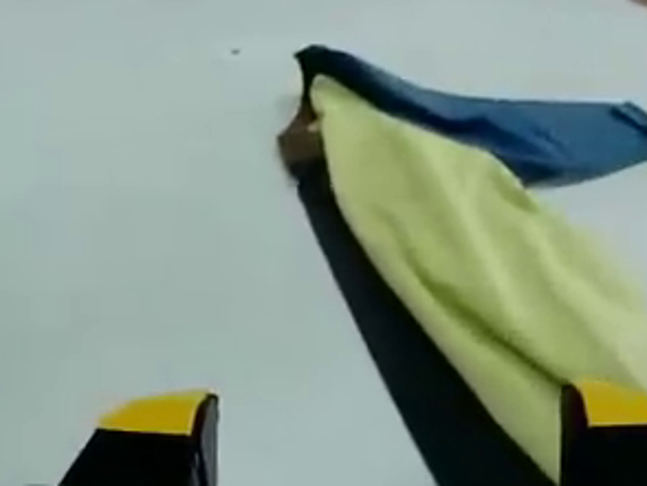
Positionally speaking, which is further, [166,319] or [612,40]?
[612,40]

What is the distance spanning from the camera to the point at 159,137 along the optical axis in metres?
0.348

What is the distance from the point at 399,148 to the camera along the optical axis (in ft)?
1.038

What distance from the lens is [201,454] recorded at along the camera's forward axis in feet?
0.294

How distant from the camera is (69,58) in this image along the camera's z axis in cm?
45.2

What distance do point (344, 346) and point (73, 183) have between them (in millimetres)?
226

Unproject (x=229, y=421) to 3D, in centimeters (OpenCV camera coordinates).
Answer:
(-4.4, 8.1, 19.9)

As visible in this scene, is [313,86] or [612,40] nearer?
[313,86]

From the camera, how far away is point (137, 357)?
0.716 ft

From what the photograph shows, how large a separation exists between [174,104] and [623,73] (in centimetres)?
57.1

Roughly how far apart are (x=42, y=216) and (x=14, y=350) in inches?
4.15

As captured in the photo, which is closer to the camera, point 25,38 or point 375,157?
point 375,157

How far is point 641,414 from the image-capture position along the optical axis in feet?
0.265

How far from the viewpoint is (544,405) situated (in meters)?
0.198

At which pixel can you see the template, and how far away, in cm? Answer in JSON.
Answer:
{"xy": [423, 394], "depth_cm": 21.1}

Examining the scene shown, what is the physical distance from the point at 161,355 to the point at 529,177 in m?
0.281

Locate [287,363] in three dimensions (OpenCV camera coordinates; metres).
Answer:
(-0.018, 0.059, 0.222)

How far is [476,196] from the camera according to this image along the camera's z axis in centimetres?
30.3
